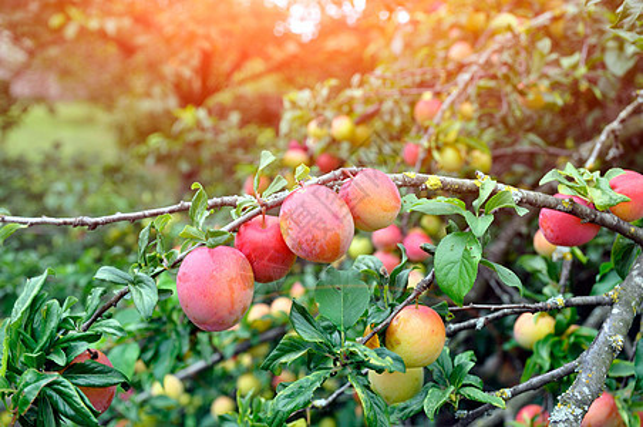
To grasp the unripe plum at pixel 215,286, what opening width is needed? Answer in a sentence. To fit around the unripe plum at pixel 215,286, the fingers should spread 4 cm.
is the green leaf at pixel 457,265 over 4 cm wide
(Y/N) N
